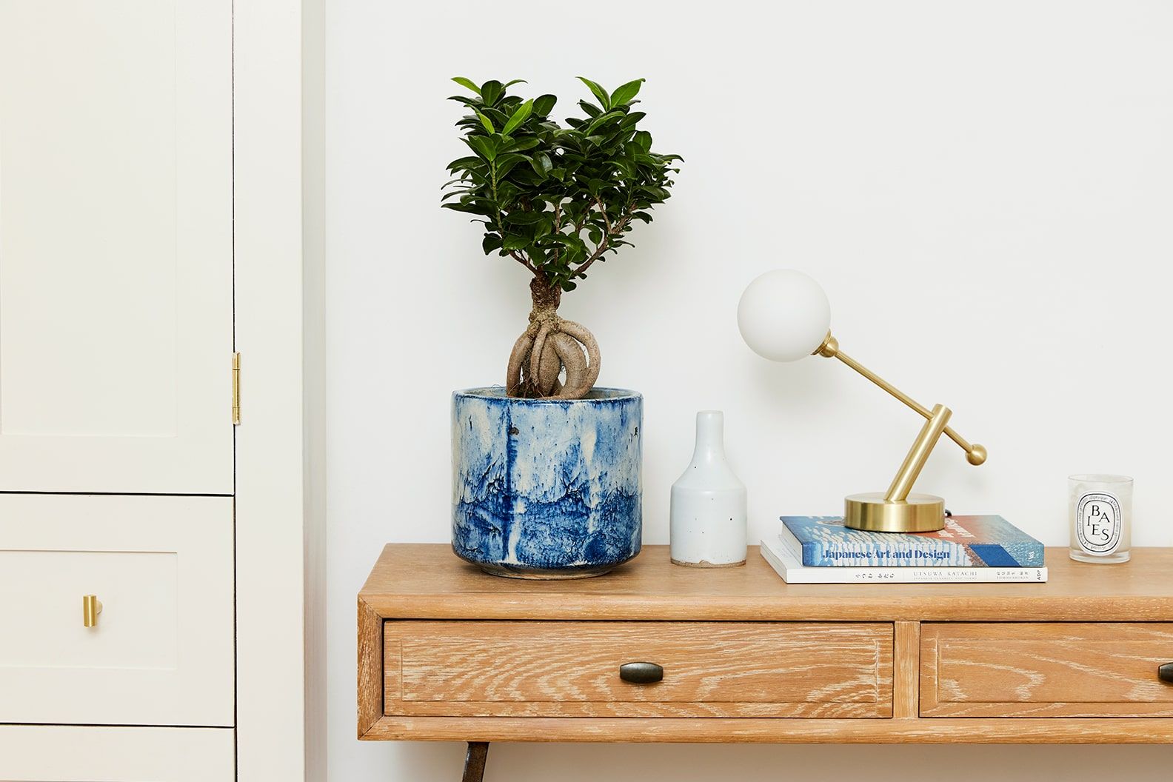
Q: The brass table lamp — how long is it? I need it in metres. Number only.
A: 0.36
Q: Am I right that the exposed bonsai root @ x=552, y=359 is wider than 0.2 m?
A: no
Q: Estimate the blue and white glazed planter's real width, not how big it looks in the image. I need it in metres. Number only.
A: 0.21
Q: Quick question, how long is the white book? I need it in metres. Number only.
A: 0.32
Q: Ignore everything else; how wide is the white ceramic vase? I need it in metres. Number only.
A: 0.09
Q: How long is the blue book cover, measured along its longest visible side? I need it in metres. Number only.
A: 0.30
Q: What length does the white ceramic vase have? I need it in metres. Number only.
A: 0.18
